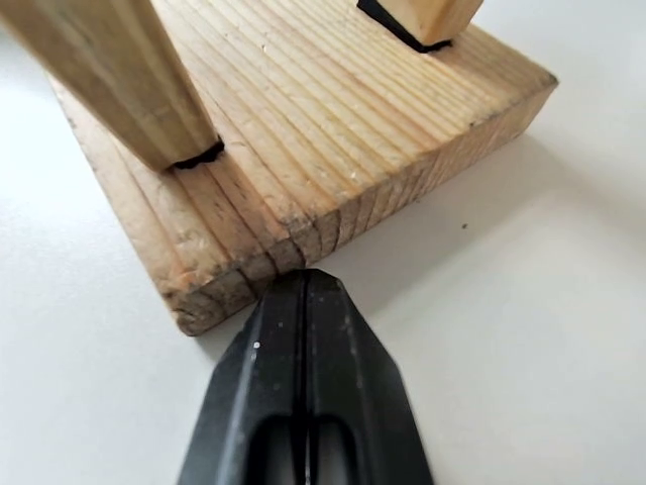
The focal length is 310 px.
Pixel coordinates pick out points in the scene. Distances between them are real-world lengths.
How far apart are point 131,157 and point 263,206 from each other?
1.62 inches

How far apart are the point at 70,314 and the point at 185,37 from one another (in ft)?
0.355

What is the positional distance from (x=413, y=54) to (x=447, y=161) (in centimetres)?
5.1

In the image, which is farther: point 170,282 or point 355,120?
point 355,120

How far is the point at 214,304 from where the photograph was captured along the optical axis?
3.22 inches

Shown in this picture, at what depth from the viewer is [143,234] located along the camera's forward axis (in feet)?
0.253

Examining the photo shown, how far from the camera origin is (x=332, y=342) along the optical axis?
0.062m

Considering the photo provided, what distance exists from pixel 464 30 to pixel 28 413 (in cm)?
20.7

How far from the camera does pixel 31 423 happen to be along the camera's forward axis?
79 millimetres

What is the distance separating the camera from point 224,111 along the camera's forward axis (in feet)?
0.324

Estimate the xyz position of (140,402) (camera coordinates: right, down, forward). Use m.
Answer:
(-0.047, 0.038, 0.083)

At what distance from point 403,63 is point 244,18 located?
71 mm

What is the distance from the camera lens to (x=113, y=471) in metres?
0.075

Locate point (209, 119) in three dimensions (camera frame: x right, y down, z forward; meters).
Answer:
(-0.028, -0.037, 0.082)

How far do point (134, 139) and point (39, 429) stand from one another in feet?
0.259

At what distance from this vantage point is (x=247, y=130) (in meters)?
0.095

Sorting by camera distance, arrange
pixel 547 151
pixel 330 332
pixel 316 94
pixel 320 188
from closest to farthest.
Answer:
pixel 330 332 → pixel 320 188 → pixel 316 94 → pixel 547 151

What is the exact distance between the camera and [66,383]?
0.085 metres

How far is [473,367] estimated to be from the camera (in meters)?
0.091

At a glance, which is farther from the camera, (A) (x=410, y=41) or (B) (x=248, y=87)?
(A) (x=410, y=41)

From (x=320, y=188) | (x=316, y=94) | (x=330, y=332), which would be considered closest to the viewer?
(x=330, y=332)

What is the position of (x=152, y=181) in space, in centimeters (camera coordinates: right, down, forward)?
(-4.4, -2.2, 8.4)

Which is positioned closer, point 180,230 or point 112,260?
point 180,230
